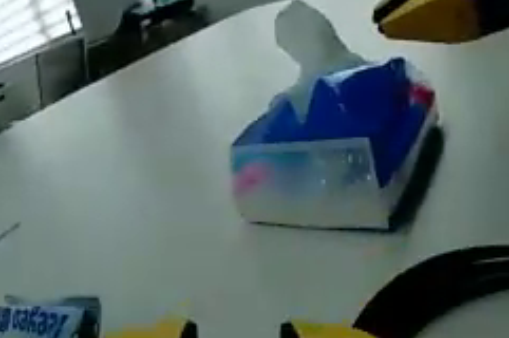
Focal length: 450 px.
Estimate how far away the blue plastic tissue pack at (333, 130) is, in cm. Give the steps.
True span ≈ 8.8 cm
Opposite edges: (331, 227), (335, 73)
Apparent span = √((335 − 331)² + (227 − 73)²) = 154 px
Depth = focal length × true span ÷ apparent span = 450 × 8.8 ÷ 154 = 25.7 cm
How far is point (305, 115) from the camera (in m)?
0.254
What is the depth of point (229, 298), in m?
0.215
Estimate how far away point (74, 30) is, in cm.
324.2
